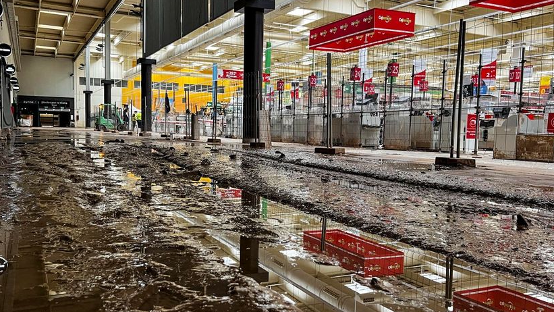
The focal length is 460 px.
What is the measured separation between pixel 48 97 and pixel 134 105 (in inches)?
305

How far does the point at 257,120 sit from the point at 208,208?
25.7 feet

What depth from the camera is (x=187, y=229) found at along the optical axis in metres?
1.75

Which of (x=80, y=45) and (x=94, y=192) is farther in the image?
(x=80, y=45)

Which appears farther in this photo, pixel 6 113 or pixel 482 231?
pixel 6 113

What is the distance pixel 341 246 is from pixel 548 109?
36.5 feet

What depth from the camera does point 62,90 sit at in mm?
37160

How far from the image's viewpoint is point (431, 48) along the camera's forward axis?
2245 cm

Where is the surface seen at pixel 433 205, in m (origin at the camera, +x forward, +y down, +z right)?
(2.64, 0.28, 0.89)

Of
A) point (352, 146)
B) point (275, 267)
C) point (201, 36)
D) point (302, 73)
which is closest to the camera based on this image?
point (275, 267)

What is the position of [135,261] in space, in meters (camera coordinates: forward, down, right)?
(1.31, 0.30, -0.41)

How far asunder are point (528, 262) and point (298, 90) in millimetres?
20058

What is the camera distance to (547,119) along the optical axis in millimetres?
8741

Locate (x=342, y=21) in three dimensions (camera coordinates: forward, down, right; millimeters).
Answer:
(10454, -3066, 1488)

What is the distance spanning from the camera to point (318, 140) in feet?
45.7

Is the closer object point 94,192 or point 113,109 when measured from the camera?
point 94,192

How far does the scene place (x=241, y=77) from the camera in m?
20.1

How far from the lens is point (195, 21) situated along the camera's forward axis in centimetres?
1431

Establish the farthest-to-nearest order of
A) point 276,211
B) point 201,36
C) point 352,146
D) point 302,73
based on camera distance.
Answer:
point 302,73 > point 201,36 > point 352,146 > point 276,211

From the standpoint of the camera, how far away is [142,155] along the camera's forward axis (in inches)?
234

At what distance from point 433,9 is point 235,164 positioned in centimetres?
1566

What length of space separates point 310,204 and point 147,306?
1.54 metres

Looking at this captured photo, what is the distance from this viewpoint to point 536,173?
509 centimetres
